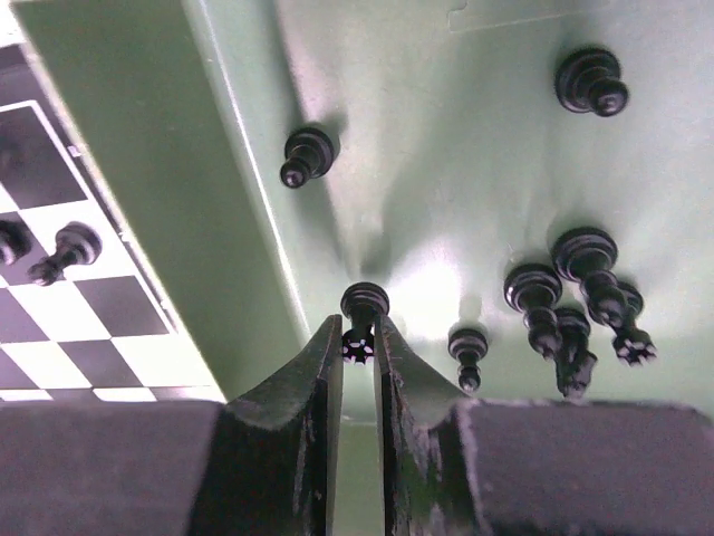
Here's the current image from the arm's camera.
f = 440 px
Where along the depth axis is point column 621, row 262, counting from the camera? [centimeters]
The camera is 14.6 cm from point column 621, row 262.

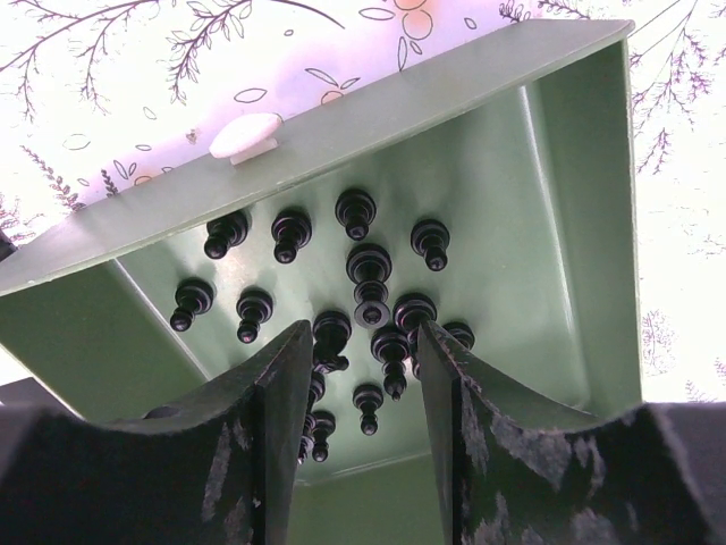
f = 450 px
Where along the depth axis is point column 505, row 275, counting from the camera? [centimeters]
The camera is 19.2 cm from point column 505, row 275.

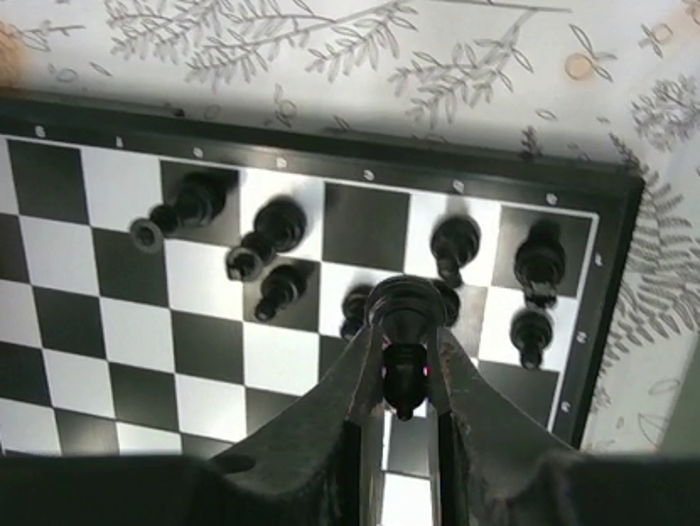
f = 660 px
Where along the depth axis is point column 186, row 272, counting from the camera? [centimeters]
The camera is 26.7 cm from point column 186, row 272.

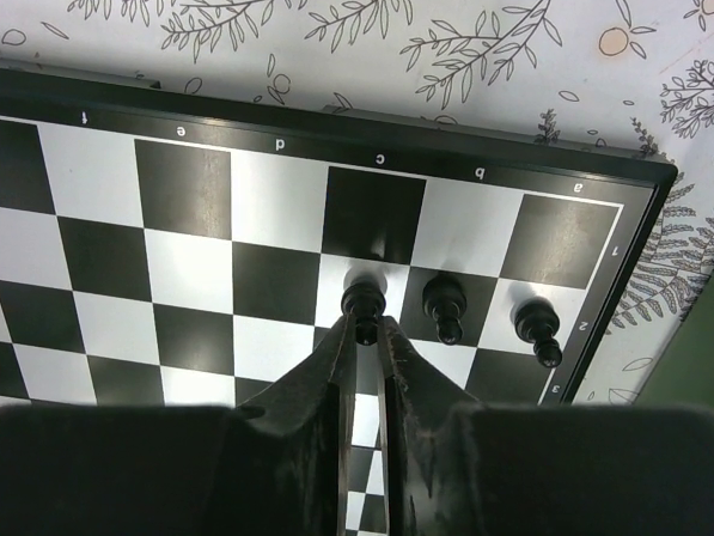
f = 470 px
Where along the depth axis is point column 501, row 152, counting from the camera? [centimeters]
The camera is 14.3 cm from point column 501, row 152.

